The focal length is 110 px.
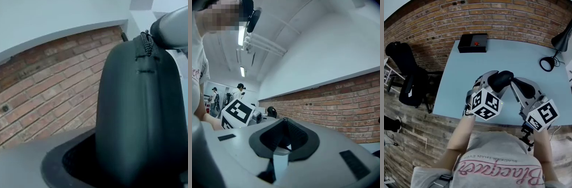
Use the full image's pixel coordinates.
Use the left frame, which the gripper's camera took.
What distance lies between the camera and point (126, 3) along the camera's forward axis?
0.703 metres

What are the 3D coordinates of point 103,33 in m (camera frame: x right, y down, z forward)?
(0.057, -0.511, 0.826)

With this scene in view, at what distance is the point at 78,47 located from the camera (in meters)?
0.750

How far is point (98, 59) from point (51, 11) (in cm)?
46.3

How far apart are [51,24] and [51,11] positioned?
0.325 ft

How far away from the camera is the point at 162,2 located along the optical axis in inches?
33.47

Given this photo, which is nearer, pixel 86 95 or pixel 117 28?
pixel 86 95

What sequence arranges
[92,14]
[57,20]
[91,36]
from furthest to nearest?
[91,36]
[92,14]
[57,20]

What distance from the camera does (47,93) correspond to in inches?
26.58

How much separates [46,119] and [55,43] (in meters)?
0.476

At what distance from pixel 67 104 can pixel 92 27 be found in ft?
1.837

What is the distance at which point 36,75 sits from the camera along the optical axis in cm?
65.4

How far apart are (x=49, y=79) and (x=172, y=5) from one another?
1.921 m

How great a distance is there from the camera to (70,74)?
0.730m

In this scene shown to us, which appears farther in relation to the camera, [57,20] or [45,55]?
[45,55]

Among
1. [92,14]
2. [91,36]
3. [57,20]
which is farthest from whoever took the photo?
[91,36]

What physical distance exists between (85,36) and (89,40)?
4.7 cm

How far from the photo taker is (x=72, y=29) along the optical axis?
2.029 feet

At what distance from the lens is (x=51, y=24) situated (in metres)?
0.555

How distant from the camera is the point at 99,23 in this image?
67.5 centimetres

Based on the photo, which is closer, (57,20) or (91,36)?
(57,20)

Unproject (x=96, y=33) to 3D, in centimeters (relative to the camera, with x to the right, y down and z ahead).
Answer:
(-0.4, -49.5, 80.1)

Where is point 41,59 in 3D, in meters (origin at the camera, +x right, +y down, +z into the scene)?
(-0.340, -0.199, 0.665)
